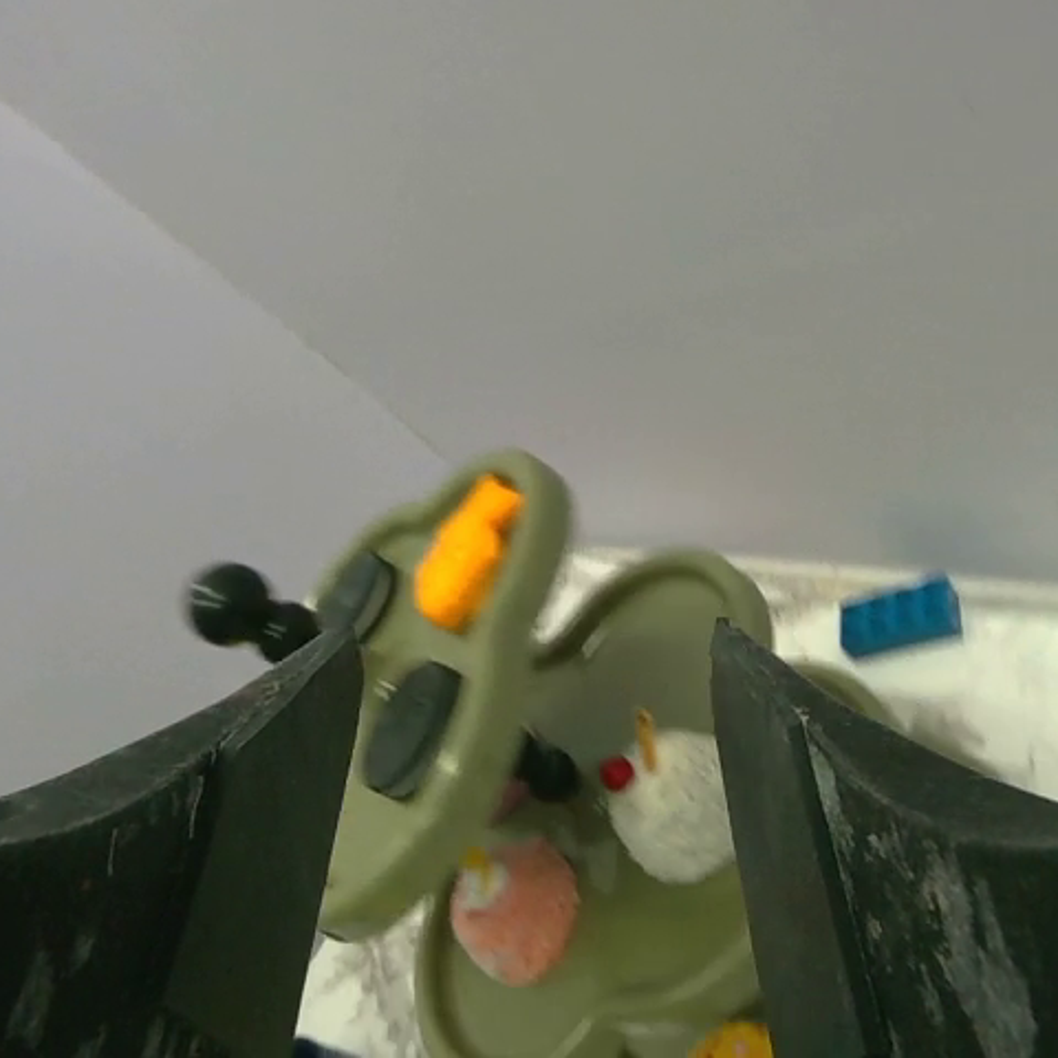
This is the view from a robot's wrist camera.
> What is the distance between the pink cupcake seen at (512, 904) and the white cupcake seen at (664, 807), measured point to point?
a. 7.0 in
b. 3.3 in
b
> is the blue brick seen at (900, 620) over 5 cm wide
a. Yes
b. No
b
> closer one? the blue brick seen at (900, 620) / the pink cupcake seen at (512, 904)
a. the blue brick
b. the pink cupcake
b
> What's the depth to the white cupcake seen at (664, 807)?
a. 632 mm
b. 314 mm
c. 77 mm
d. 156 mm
b
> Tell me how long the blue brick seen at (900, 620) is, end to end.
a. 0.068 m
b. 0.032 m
a
